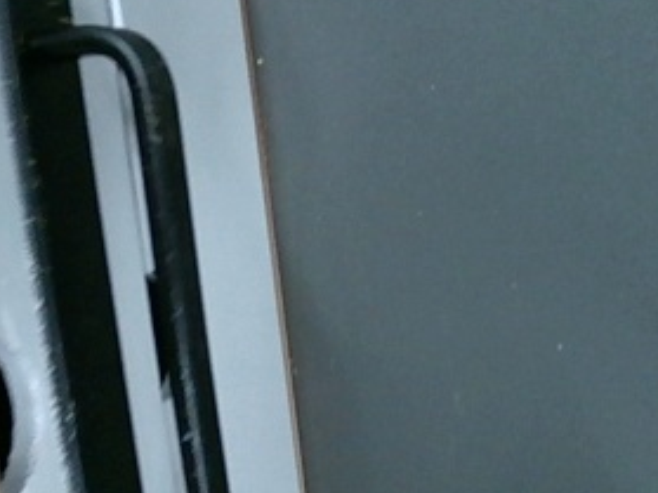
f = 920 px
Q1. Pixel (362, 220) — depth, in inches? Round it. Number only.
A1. 15

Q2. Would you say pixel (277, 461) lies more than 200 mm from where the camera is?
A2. yes

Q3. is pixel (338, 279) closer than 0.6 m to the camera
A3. yes

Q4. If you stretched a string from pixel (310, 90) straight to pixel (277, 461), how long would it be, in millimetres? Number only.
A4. 149

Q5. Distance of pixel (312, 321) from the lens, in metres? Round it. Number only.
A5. 0.39

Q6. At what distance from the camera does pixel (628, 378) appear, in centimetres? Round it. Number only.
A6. 35

